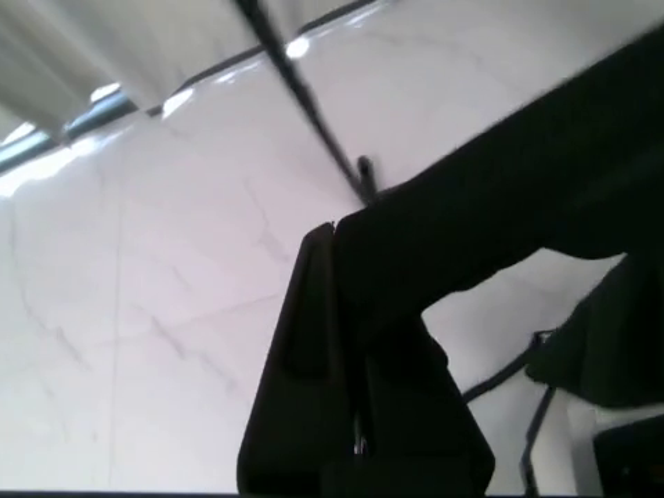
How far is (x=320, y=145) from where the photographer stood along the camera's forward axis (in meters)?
1.39

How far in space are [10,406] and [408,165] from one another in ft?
4.84

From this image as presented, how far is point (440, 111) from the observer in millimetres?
1305

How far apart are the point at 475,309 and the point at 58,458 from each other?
1242 mm

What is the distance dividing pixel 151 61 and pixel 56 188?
657 millimetres

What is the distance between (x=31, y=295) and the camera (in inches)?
60.98

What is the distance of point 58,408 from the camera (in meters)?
1.32

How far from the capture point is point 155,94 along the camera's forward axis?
162.4cm

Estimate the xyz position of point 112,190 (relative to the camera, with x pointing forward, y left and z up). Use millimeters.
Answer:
(1619, 818, 219)

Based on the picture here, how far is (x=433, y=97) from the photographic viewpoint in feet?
4.37

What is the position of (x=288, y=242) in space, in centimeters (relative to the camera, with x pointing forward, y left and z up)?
(128.5, 12.6, 1.7)

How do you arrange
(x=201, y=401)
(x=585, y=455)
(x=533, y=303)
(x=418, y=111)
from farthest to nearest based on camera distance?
(x=418, y=111) → (x=201, y=401) → (x=533, y=303) → (x=585, y=455)

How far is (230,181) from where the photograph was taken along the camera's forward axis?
1454 millimetres

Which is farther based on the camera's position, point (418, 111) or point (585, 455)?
point (418, 111)

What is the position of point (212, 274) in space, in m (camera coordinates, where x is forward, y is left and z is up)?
(1.335, 0.361, -0.078)

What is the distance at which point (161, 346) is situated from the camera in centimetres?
128.9

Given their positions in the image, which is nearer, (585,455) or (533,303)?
(585,455)

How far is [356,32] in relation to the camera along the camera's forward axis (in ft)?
5.01

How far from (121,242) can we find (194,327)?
0.47 meters

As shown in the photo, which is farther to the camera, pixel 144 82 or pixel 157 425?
pixel 144 82

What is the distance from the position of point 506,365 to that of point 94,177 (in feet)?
5.12

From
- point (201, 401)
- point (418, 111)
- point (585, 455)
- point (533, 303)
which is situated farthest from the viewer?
point (418, 111)

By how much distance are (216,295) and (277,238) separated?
0.24m
